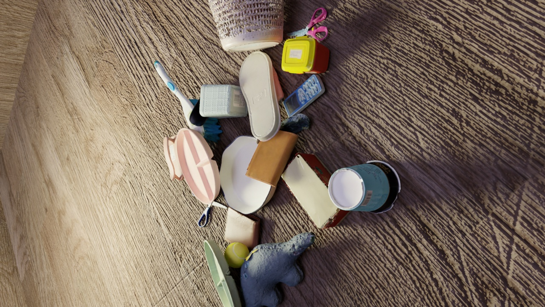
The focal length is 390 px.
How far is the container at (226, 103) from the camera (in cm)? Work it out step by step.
Endpoints: (199, 105), (246, 105)
Actual size: about 13.0 cm
Size in pixels = 246 - 199 = 47 px
Distance from the camera = focal length * actual size / size in pixels = 390 * 13.0 / 47 = 107.9 cm
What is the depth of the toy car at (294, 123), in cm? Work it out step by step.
Endpoints: (280, 130), (309, 118)
Actual size: about 7.4 cm
Size in pixels = sqrt((309 - 280)^2 + (130 - 118)^2) = 31 px
Distance from the camera = focal length * actual size / size in pixels = 390 * 7.4 / 31 = 93.1 cm
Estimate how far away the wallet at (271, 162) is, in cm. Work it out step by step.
Endpoints: (283, 131), (260, 181)
Actual size: about 13.2 cm
Size in pixels = sqrt((283 - 260)^2 + (181 - 131)^2) = 55 px
Distance from the camera = focal length * actual size / size in pixels = 390 * 13.2 / 55 = 93.6 cm
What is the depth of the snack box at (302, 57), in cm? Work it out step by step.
Endpoints: (281, 55), (329, 55)
Actual size: about 10.8 cm
Size in pixels = 329 - 281 = 48 px
Distance from the camera = focal length * actual size / size in pixels = 390 * 10.8 / 48 = 87.8 cm
